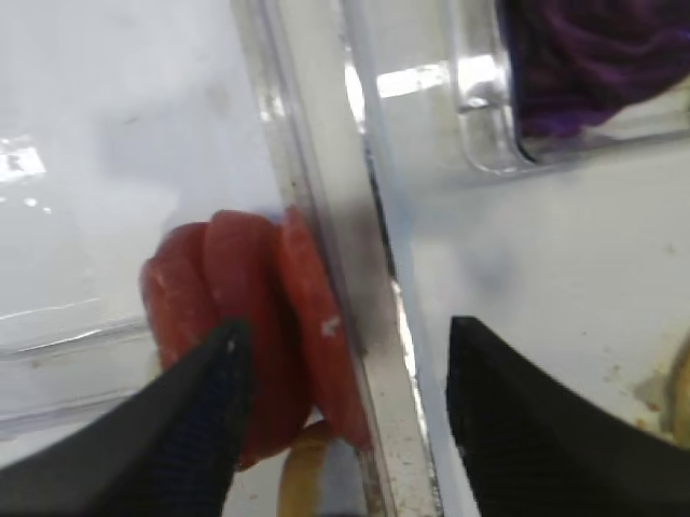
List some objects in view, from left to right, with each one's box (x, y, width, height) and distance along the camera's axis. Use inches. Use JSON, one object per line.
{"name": "clear plastic container", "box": [0, 0, 424, 515], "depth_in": 8.0}
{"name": "red sausage", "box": [140, 223, 80, 145], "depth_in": 6.1}
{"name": "red sausage", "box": [204, 211, 109, 258], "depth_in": 6.3}
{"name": "red sausage", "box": [277, 208, 93, 240], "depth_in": 5.8}
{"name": "yellow potato", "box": [277, 421, 57, 96], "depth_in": 6.0}
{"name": "clear plastic container", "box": [446, 0, 244, 174], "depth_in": 7.4}
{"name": "red cabbage", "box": [503, 0, 187, 138], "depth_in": 6.9}

